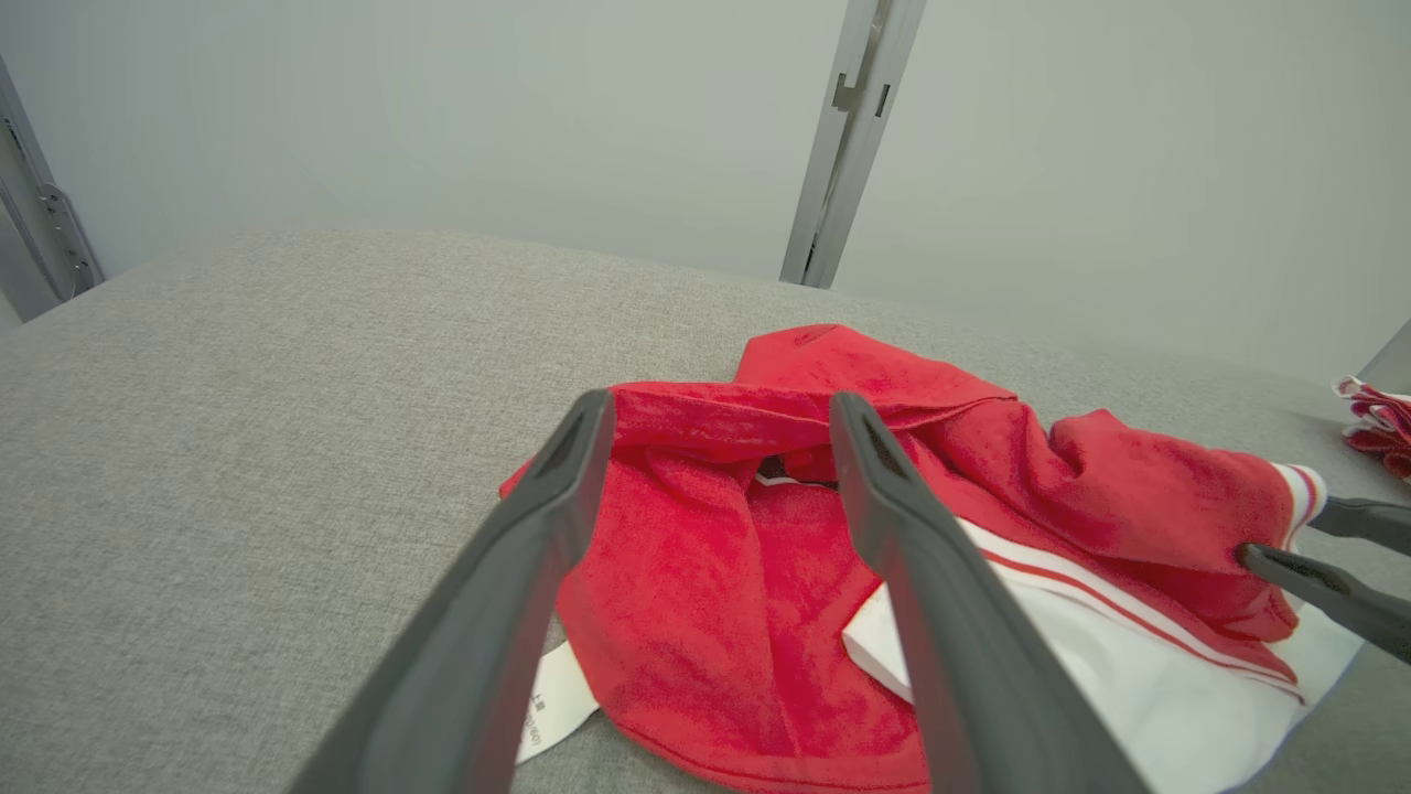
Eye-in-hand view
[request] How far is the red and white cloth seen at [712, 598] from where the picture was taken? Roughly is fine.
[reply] Approximately 17 cm.
